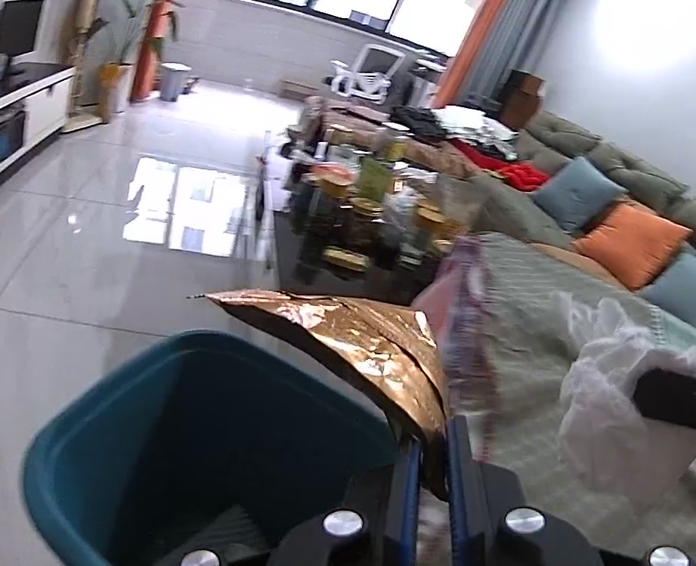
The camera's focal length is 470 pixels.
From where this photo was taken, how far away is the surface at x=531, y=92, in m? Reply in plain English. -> The camera sees the surface at x=531, y=92 at a depth of 3.08 m.
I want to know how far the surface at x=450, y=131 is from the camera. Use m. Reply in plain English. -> The surface at x=450, y=131 has a depth from the camera of 2.72 m.
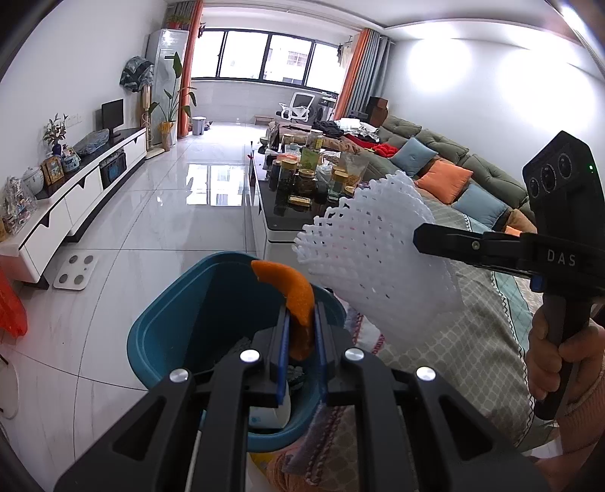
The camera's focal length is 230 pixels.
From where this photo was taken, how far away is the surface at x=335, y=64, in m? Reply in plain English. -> The camera sees the surface at x=335, y=64 at a depth of 3.47 m.
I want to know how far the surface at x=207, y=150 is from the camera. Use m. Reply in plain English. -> The surface at x=207, y=150 has a depth from the camera of 2.46 m.
